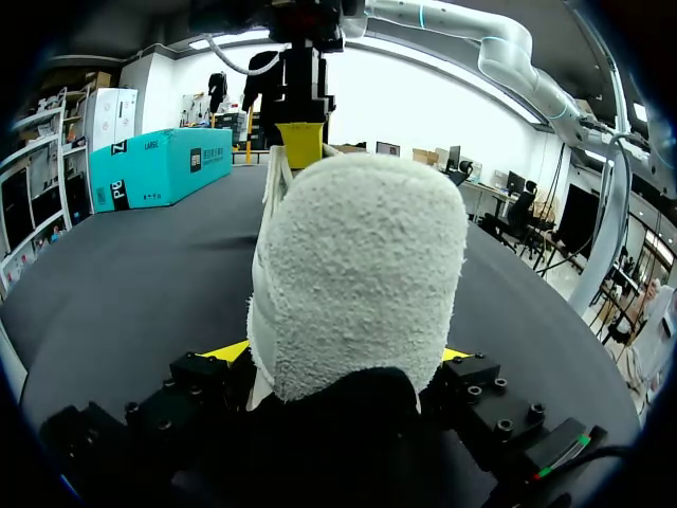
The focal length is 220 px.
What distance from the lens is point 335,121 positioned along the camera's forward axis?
8.709 ft

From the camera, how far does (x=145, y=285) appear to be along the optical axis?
0.506 ft

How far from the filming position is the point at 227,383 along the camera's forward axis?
66 millimetres

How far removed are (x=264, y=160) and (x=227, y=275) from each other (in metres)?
3.066

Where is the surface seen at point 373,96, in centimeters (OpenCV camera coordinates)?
(53.4, -230.2, 252.0)

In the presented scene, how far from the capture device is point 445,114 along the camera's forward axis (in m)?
2.686

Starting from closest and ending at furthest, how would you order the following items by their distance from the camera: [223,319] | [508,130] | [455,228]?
[455,228] < [223,319] < [508,130]

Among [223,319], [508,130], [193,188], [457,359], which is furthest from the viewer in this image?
[508,130]

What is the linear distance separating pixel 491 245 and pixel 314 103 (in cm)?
41.8

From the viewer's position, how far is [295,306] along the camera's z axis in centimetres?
5.7

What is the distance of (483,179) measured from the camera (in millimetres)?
3259

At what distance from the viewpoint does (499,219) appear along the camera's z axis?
2.374 metres

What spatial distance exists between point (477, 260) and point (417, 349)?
0.300 metres

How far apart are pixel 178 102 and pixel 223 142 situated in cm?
333.4

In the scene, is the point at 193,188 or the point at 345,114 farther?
the point at 345,114

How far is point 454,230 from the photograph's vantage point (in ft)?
0.170

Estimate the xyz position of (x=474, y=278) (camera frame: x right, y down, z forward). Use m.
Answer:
(0.173, 0.024, 0.241)

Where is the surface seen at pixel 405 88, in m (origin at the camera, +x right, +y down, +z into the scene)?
(1.027, -2.531, 2.469)

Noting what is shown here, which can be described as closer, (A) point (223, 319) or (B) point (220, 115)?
(A) point (223, 319)

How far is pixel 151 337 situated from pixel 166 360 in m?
0.027

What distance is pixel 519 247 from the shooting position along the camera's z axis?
2896 millimetres

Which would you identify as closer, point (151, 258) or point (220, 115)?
point (151, 258)

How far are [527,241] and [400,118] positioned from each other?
2548 mm
